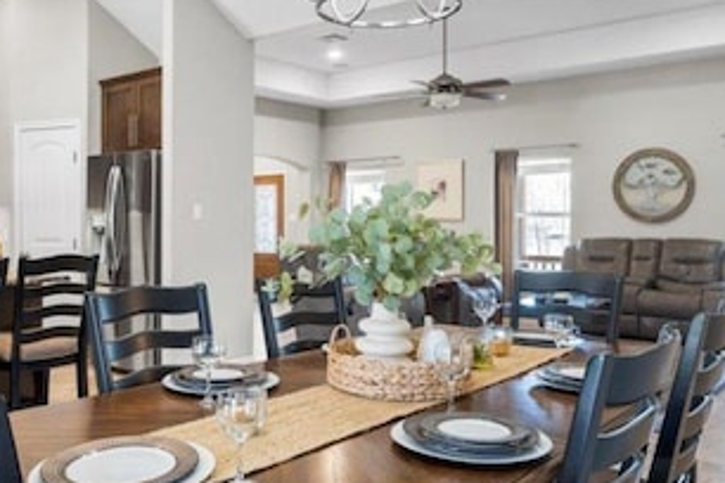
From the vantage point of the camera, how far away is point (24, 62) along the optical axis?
6140mm

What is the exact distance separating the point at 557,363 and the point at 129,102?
4611mm

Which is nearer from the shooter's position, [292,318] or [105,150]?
[292,318]

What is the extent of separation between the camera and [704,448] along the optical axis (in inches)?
163

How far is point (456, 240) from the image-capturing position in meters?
1.98

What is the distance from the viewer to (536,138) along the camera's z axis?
8.99m

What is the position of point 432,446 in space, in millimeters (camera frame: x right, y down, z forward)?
(134, 415, 1504)

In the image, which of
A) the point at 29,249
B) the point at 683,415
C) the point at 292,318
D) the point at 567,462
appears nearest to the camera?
the point at 567,462

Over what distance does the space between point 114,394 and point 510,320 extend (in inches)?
72.7

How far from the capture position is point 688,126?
815 cm

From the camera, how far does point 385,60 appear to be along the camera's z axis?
894 centimetres

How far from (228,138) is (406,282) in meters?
3.89

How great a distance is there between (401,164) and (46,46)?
520 centimetres

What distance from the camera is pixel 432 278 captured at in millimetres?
2003

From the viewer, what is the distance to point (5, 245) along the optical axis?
634 cm

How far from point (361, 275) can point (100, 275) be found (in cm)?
430

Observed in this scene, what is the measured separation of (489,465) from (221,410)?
0.53m

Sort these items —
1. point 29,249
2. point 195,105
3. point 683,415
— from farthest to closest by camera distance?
point 29,249
point 195,105
point 683,415

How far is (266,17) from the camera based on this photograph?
5.29m

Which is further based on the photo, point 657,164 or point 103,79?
point 657,164

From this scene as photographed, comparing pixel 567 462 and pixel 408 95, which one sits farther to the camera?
pixel 408 95

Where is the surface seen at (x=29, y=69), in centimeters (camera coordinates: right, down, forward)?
(-301, -155, 614)

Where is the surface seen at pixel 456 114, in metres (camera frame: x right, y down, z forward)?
(1.16, -1.65, 9.55)
